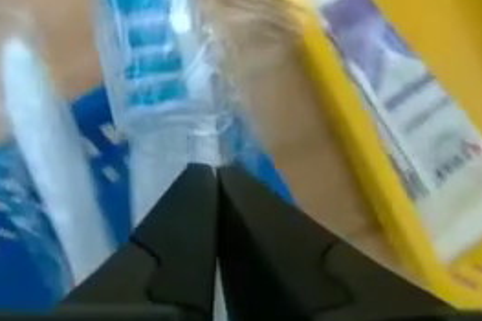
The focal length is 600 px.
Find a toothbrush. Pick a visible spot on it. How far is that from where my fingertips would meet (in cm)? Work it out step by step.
Where the fingertips would meet: at (217, 197), depth ≈ 11.0 cm
Toothbrush: at (44, 132), depth ≈ 13.6 cm
Ahead = object depth − fingertip depth = 13.6 − 11.0 = 2.6 cm
Right of the fingertips ≈ -3.7 cm
Down from the fingertips ≈ -1.0 cm
Distance = √(ahead² + right² + down²) = √(2.6² + (-3.7)² + (-1.0)²) = 4.6 cm
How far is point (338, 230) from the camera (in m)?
0.179
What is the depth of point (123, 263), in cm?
6.9
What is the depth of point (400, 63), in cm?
17.1
